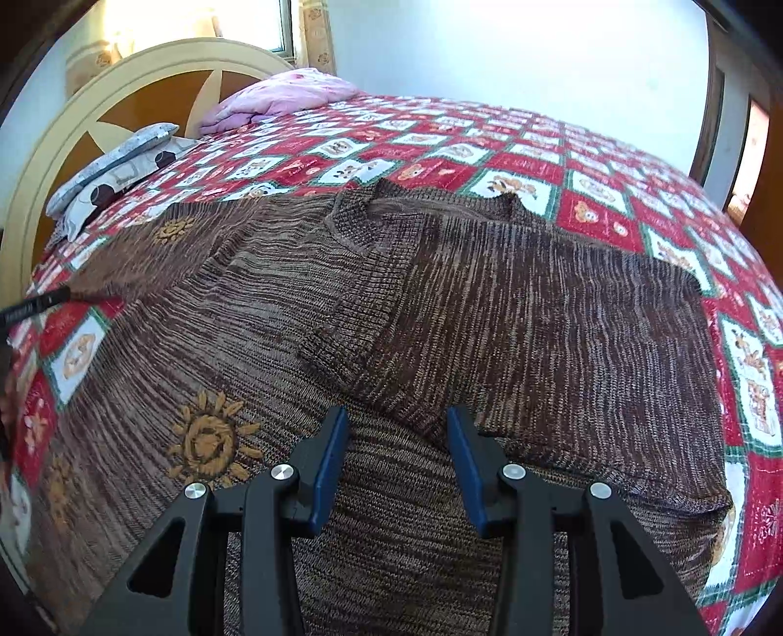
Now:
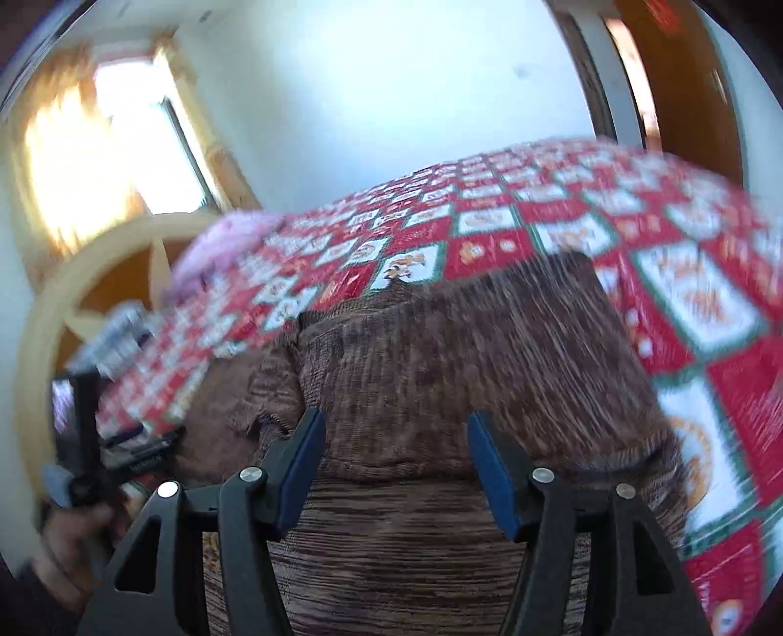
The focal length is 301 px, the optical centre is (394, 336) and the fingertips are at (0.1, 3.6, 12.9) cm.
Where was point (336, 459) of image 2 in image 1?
[409, 394]
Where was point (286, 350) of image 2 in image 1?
[352, 209]
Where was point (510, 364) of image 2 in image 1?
[633, 359]
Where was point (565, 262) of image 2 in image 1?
[685, 285]
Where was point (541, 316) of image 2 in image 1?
[659, 325]
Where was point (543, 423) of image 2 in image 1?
[648, 440]
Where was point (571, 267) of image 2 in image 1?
[687, 293]
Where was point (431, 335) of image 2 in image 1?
[557, 283]
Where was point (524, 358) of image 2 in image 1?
[645, 360]
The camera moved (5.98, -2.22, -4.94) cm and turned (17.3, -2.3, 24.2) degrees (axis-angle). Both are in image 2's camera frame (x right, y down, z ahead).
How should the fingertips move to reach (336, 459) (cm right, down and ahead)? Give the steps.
Match in image 1: (409, 394)
Lens distortion: small
Without the rotation = (409, 394) rotated by (-17.3, 2.3, -24.2) degrees = (469, 479)
Disparity in x = 469 - 336 = 133 px
Pixels from centre = 469 - 394 = 75 px
Depth = (focal length * move right - pixels from centre * move ahead) / disparity = (301 * 5.98 - 75 * (-4.94)) / 133 = (1799.98 - (-370.5)) / 133 = 2170.48 / 133 = 16.3 cm
Right of the camera ~ -3.4 cm
Down from the camera ~ 7.1 cm
Offset = (right, down, depth) - fingertips = (-3.4, 7.1, 16.3) - (0.1, 3.6, 12.9) = (-3.5, 3.5, 3.4) cm
Between the fingers? no
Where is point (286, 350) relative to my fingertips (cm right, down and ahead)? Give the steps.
Match in image 1: (352, 209)
Lens distortion: small
Without the rotation = (352, 209) rotated by (-17.3, 2.3, -24.2) degrees = (340, 328)
Disparity in x = 340 - 286 = 54 px
Pixels from centre = 340 - 394 = -54 px
Depth = (focal length * move right - pixels from centre * move ahead) / disparity = (301 * 5.98 - (-54) * (-4.94)) / 54 = (1799.98 - 266.76) / 54 = 1533.22 / 54 = 28.4 cm
Right of the camera ~ -10.7 cm
Down from the camera ~ 1.3 cm
Offset = (right, down, depth) - fingertips = (-10.7, 1.3, 28.4) - (0.1, 3.6, 12.9) = (-10.8, -2.3, 15.5) cm
Between the fingers? no
